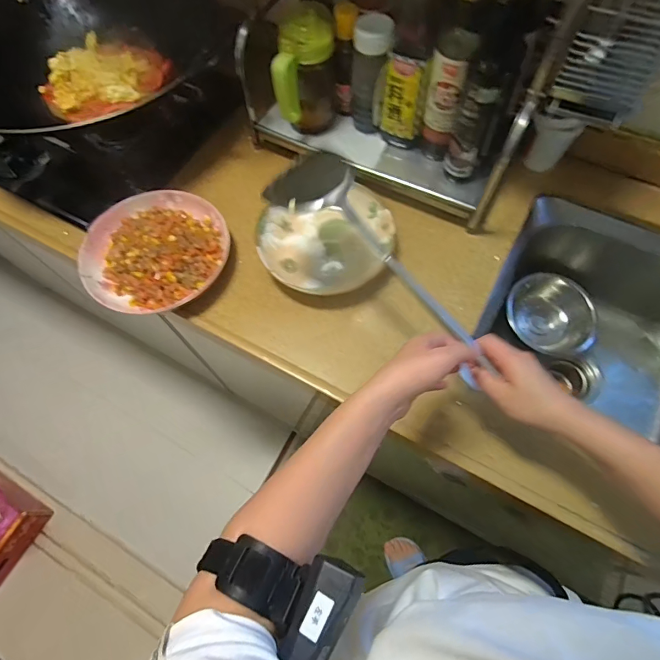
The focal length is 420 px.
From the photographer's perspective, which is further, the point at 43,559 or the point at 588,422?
the point at 43,559

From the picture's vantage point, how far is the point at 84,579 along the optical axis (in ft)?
4.087

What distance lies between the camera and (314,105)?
66.9 cm

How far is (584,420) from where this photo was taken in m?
0.379

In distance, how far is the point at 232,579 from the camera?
25.8 centimetres

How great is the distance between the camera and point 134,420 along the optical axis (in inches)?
57.23

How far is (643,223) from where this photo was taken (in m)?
0.664

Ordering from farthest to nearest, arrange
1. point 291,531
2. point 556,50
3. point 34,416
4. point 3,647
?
point 34,416 > point 3,647 > point 556,50 > point 291,531

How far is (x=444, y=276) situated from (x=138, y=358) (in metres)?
1.308

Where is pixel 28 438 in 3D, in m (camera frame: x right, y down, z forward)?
(-0.988, 0.356, 1.373)

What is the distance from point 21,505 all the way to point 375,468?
3.500 ft

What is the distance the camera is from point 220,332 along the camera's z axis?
586 mm

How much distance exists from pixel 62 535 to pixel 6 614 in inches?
8.87

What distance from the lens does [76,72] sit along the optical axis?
73.8 centimetres

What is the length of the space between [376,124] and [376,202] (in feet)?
0.460

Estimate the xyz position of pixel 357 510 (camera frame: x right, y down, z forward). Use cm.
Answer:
(8.2, 53.1, 123.1)

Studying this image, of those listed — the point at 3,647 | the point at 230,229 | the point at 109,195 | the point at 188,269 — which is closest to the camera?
the point at 188,269

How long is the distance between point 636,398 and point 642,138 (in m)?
0.435

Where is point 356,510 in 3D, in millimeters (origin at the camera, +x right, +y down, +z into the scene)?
(77, 530, 1232)

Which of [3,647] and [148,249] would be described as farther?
[3,647]

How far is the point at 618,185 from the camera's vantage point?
0.669m

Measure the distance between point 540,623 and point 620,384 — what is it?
663mm

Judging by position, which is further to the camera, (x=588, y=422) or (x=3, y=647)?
(x=3, y=647)
